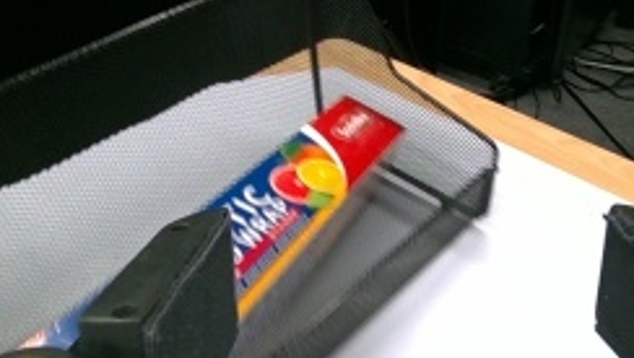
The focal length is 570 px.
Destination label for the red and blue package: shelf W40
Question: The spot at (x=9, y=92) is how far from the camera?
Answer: 306 mm

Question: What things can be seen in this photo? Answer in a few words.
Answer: Plastic wrap box, black mesh basket, gripper fingers, table, cables

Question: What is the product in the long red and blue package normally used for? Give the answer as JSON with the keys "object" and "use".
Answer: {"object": "plastic wrap", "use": "covering and wrapping food to keep it fresh"}

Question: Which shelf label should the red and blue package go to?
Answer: The red and blue package should go to shelf W40.

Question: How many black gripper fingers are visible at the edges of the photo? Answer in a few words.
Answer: Two gripper fingers

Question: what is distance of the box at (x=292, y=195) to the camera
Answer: 316 mm

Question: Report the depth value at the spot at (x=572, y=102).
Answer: 1708 mm

